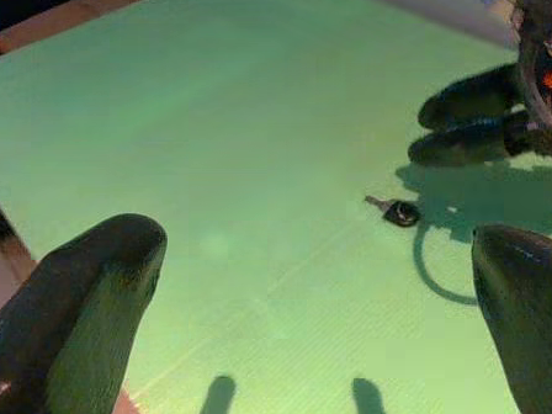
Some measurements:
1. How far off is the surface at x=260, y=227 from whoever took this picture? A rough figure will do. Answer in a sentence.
The surface at x=260, y=227 appears at a camera distance of 14 in.
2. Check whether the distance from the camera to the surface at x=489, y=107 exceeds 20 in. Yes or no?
no
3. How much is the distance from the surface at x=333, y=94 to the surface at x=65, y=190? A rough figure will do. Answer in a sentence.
The straight-line distance between the surface at x=333, y=94 and the surface at x=65, y=190 is 10 in.
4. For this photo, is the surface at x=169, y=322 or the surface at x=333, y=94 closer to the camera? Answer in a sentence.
Checking the surface at x=169, y=322 against the surface at x=333, y=94, the one with less depth is the surface at x=169, y=322.
